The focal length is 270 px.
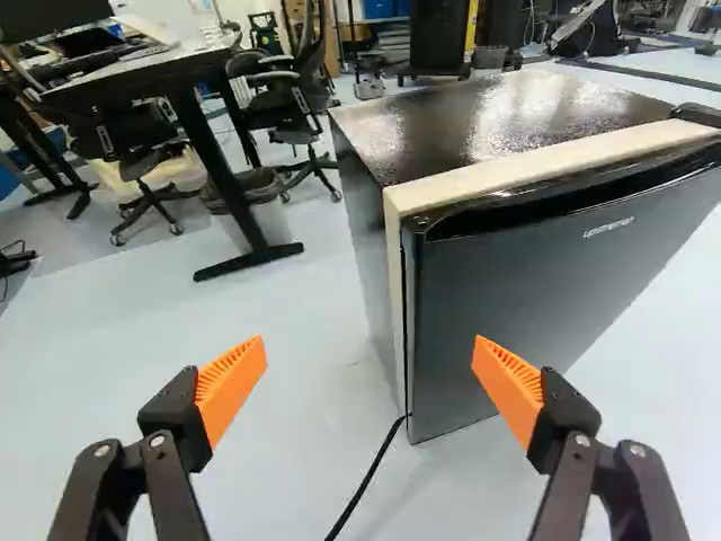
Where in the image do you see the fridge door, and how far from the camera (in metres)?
(553,289), 0.365 metres

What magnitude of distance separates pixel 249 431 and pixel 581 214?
3.371ft

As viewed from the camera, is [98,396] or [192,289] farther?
[192,289]

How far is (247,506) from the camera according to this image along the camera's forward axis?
0.745 m

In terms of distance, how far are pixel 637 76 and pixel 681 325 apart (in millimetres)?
3906

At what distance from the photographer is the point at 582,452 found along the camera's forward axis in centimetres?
9.9

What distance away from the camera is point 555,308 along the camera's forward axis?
1.356 ft

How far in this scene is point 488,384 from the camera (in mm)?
163

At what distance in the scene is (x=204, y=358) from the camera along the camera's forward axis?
1078 mm

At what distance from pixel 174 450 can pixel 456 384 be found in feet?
1.667

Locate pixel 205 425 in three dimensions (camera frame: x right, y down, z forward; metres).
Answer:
(-0.072, 0.063, 0.116)

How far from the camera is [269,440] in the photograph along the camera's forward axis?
2.806 ft

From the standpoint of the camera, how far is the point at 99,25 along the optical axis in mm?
1267

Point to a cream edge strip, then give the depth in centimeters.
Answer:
(542, 167), 27.7 centimeters

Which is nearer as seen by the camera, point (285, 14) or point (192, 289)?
point (192, 289)

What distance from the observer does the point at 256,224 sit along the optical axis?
4.133ft

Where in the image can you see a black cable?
(366, 480)

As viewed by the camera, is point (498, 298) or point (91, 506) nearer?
point (91, 506)

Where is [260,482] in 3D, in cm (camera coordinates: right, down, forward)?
(-32.4, 58.9, 78.0)

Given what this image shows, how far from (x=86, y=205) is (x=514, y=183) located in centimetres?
324.0
